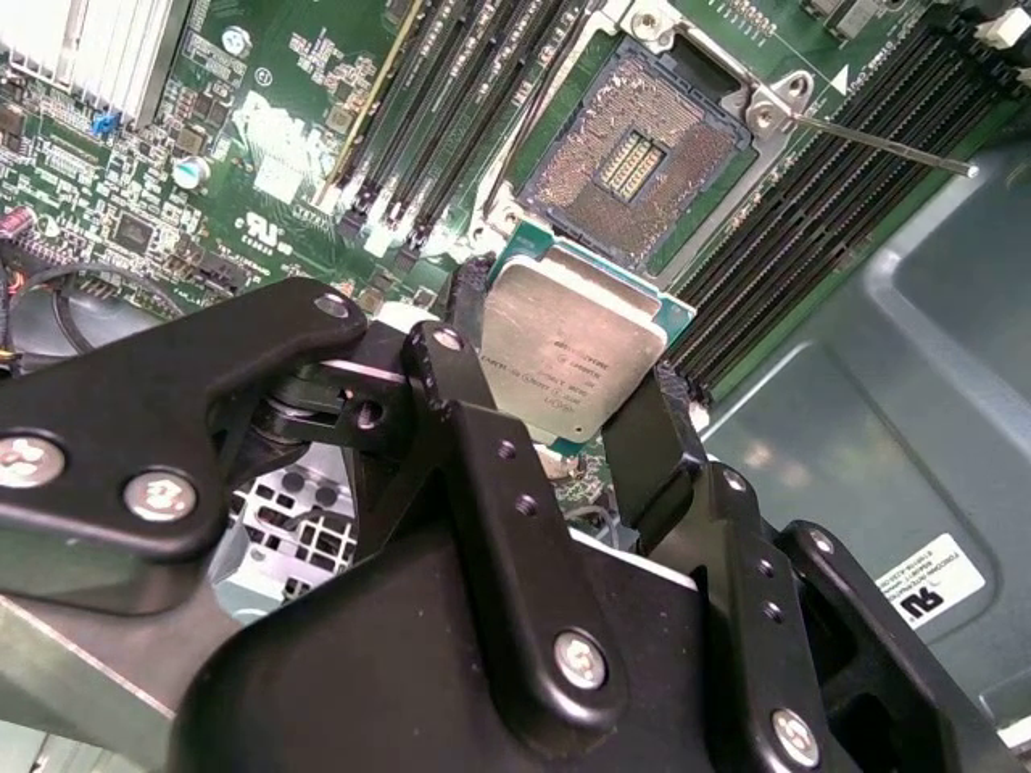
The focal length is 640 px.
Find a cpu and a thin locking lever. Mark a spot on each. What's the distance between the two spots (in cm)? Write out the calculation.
Cpu: pixel (572, 342), depth ≈ 14.9 cm
Thin locking lever: pixel (881, 142), depth ≈ 15.6 cm
Difference in the image plane ≈ 9.2 cm
Depth difference = 15.6 - 14.9 = 0.7 cm
Total distance = sqrt(difference in the image plane^2 + depth difference^2) = sqrt(9.2^2 + 0.7^2) = 9.2 cm
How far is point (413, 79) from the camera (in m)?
0.191
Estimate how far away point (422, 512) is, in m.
0.095
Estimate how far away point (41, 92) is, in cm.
19.6
